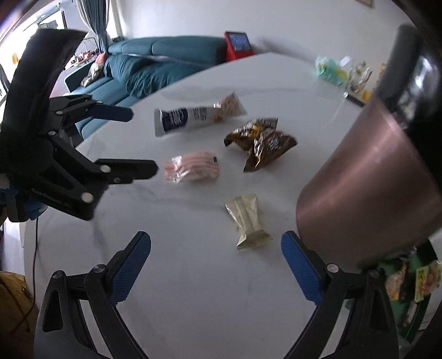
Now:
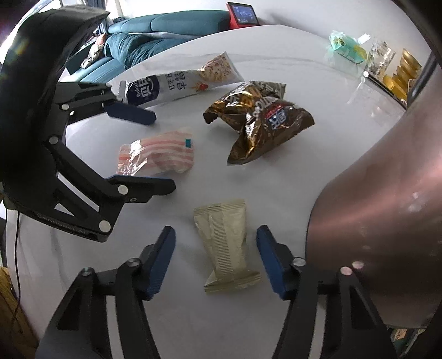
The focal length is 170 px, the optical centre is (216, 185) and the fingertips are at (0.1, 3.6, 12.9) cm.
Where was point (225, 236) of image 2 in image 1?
[247, 214]
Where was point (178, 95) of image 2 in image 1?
[201, 124]
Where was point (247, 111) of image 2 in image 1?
[254, 139]
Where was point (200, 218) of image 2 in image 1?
[229, 205]
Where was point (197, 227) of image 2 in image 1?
[228, 210]
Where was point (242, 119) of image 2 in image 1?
[251, 144]
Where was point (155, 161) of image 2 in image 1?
[196, 170]
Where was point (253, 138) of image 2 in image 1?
[259, 156]
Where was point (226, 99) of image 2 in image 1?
[240, 131]
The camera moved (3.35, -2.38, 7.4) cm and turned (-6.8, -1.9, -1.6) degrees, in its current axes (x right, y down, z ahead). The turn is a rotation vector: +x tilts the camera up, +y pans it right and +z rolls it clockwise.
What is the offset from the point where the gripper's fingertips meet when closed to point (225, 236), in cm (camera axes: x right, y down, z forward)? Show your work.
In image 1: (247, 214)
Lens distortion: small
Without the rotation = (247, 214) rotated by (6.8, 1.9, 1.6) degrees = (252, 195)
Disparity in y = 195 - 236 = -41 px
Pixels from centre = 195 - 185 = 10 px
Depth = (focal length * move down - pixels from centre * move ahead) / disparity = (170 * (-2.38) - 10 * 7.4) / (-41) = (-404.6 - 74) / (-41) = -478.6 / (-41) = 11.7 cm
Right of the camera = (x - centre x) * depth / focal length = (225 - 216) * 11.7 / 170 = 0.6 cm
Down from the camera = (y - centre y) * depth / focal length = (236 - 185) * 11.7 / 170 = 3.5 cm
From the fingertips = (right, down, depth) - fingertips = (0.6, 3.5, 11.7) - (0.1, 3.6, 12.9) = (0.5, -0.1, -1.2) cm
Between the fingers? yes
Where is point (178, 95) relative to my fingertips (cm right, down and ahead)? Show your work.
In image 1: (201, 124)
Lens distortion: too large to triangulate
Depth ≈ 18.5 cm
Right of the camera ≈ -4.7 cm
Down from the camera ≈ -11.1 cm
From the fingertips = (right, down, depth) - fingertips = (-4.7, -11.1, 18.5) - (0.1, 3.6, 12.9) = (-4.8, -14.7, 5.6) cm
Between the fingers? no
